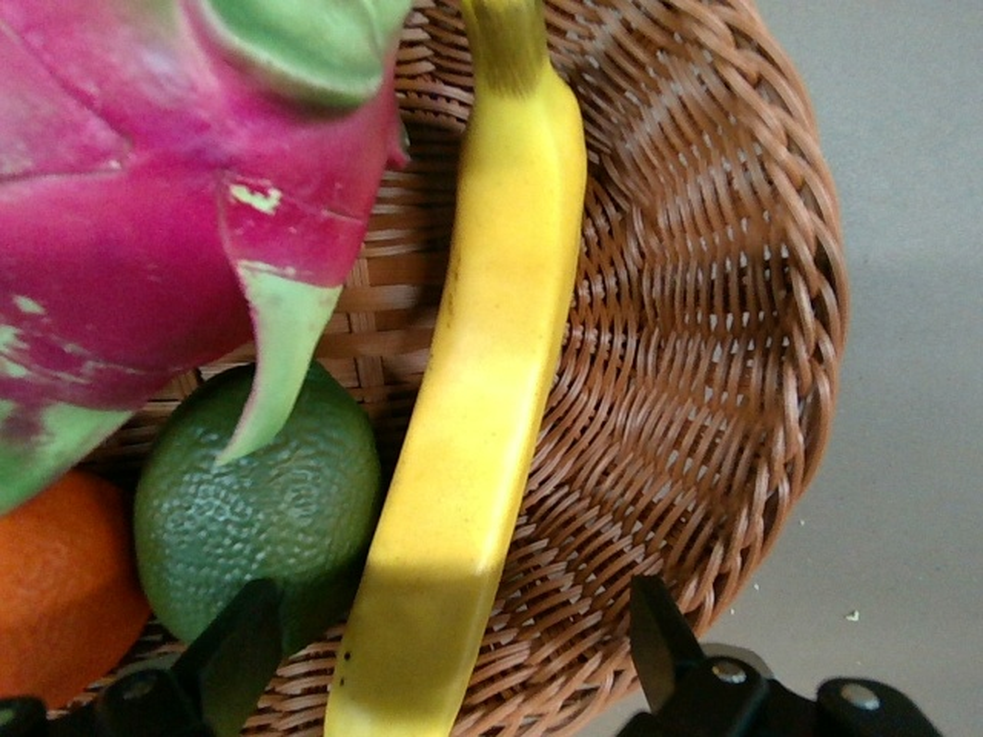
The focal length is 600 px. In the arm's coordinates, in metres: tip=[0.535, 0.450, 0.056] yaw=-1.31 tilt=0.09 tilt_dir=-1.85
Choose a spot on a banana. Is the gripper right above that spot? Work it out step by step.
Banana: pixel (424, 599)
Going straight down, the gripper lands at: (456, 587)
Error right in the picture ≈ -0.008 m
Error up in the picture ≈ 0.005 m, ignoring height (the point only appears below the landing spot because of the viewpoint)
Picture right, in the arm's axes = (cos(yaw), sin(yaw)) = (cos(-1.31), sin(-1.31)) = (0.258, -0.966)
Picture up, in the arm's axes = (-sin(yaw), cos(yaw)) = (0.966, 0.258)
Move = error right × picture right + error up × picture up = -0.008 × (0.258, -0.966) + 0.005 × (0.966, 0.258) = (0.003, 0.009) m
New position = tip + move = (0.535, 0.450) + (0.003, 0.009) = (0.538, 0.459) m
Distance to move = √(0.003² + 0.009²) = 0.009 m
Lined up (within 0.02 m)? 0.009 < 0.02, so yes
